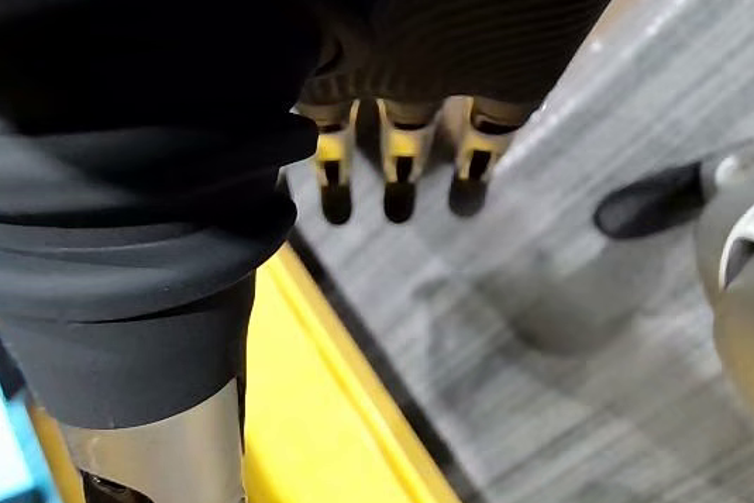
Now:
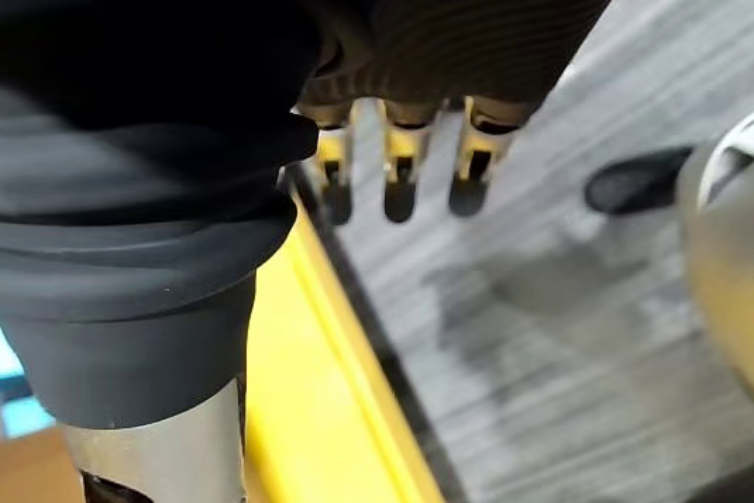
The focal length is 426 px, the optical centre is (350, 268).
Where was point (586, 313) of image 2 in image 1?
[615, 343]
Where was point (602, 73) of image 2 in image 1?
[589, 102]
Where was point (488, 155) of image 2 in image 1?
on the gripper
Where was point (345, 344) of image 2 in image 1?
[375, 416]
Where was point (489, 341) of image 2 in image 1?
[518, 384]
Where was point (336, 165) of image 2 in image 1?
on the gripper
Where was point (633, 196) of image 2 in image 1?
[641, 218]
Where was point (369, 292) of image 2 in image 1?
[384, 346]
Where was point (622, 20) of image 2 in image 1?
[600, 49]
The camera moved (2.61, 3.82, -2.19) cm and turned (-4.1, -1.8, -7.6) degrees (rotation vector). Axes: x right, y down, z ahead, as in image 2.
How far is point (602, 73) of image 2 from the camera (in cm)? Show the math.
Match in image 1: (589, 102)
Lens distortion: small
With the camera's turn undone = (589, 102) rotated by (4.1, 1.8, 7.6) degrees = (637, 98)
Disparity in x = 637 - 602 = 35 px
Pixels from centre = 637 - 350 = 287 px
Depth = (focal length × move right - pixels from centre × move ahead) / disparity = (426 × 2.61 - 287 × (-2.19)) / 35 = (1111.86 - (-628.53)) / 35 = 1740.39 / 35 = 49.7 cm
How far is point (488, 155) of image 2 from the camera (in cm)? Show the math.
Match in image 1: it moves with the camera, so can't triangulate
Depth by eye ≈ 15.1 cm
